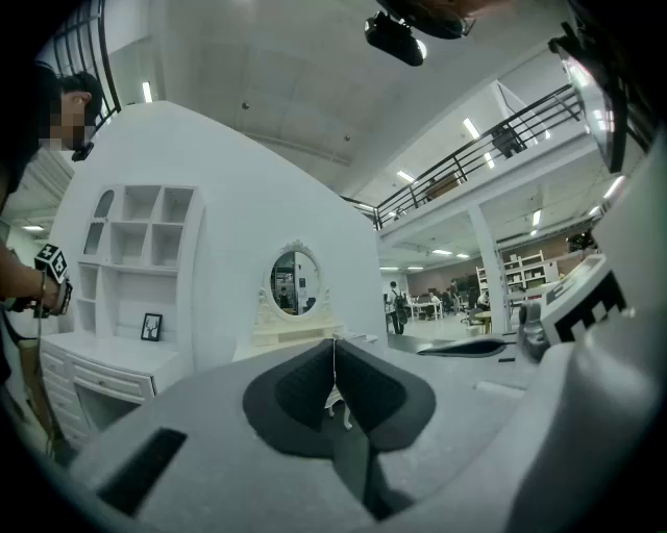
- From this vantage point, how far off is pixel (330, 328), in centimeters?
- 122 cm.
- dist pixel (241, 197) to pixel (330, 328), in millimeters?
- 1370 mm.
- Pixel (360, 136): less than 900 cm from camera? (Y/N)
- Y.
